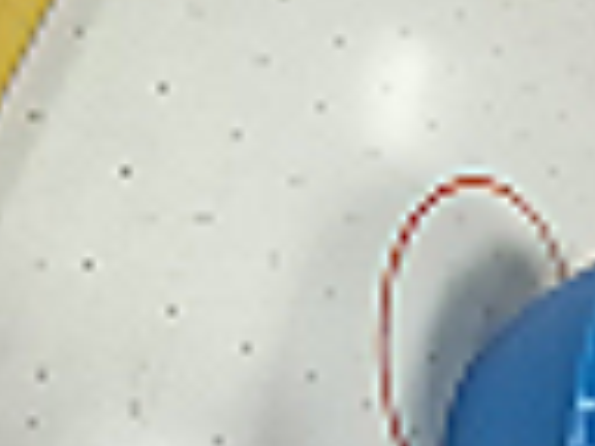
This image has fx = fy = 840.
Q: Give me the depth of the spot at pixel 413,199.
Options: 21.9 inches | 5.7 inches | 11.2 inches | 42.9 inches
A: 11.2 inches
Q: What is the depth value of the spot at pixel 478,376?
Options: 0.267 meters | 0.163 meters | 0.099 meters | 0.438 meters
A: 0.267 meters
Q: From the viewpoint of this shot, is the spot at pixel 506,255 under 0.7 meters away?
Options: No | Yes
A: Yes
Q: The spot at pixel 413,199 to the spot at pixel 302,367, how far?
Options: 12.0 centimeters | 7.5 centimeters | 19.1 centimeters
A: 7.5 centimeters
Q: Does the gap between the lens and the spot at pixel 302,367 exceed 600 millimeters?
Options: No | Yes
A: No
